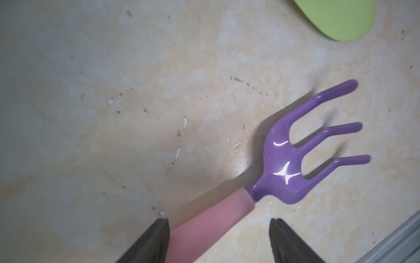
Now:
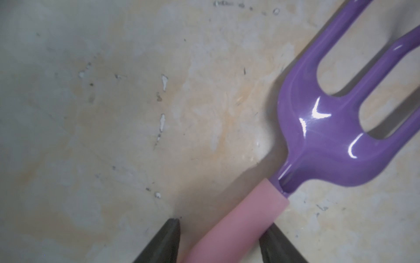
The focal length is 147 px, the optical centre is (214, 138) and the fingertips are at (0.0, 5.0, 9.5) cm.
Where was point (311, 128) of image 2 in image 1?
[277, 161]
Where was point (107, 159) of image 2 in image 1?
[119, 179]
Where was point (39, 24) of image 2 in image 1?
[77, 50]
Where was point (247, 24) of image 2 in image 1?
[250, 97]
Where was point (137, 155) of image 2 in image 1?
[149, 178]
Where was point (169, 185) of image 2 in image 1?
[173, 206]
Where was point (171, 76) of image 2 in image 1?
[191, 119]
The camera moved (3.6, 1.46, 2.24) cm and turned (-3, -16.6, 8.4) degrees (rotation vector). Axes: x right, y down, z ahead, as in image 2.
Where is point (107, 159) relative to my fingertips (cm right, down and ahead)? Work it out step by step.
In image 1: (119, 179)
Lens distortion: small
Corrected for the turn = (119, 179) rotated by (3, 16.6, -8.4) degrees = (177, 175)
Shift in x = 177 - 107 = 70 px
Pixels from centre = 177 - 214 = -37 px
Depth = (focal length · move right - pixels from centre · move ahead) / shift = (147 · 3.6 - (-37) · 2.24) / 70 = (529.2 - (-82.88)) / 70 = 612.08 / 70 = 8.7 cm
Right of the camera ≈ -6.4 cm
Down from the camera ≈ 1.1 cm
Offset = (right, down, depth) - fingertips = (-6.4, 1.1, 8.7) - (0.0, 5.0, 9.5) = (-6.4, -3.9, -0.8) cm
Between the fingers? no
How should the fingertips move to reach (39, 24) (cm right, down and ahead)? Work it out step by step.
In image 1: (77, 50)
Lens distortion: small
Corrected for the turn = (77, 50) rotated by (3, 16.6, -8.4) degrees = (130, 73)
Shift in x = 130 - 39 = 91 px
Pixels from centre = 130 - 214 = -84 px
Depth = (focal length · move right - pixels from centre · move ahead) / shift = (147 · 3.6 - (-84) · 2.24) / 91 = (529.2 - (-188.16)) / 91 = 717.36 / 91 = 7.9 cm
Right of the camera ≈ -9.4 cm
Down from the camera ≈ -5.7 cm
Offset = (right, down, depth) - fingertips = (-9.4, -5.7, 7.9) - (0.0, 5.0, 9.5) = (-9.4, -10.7, -1.6) cm
Between the fingers? no
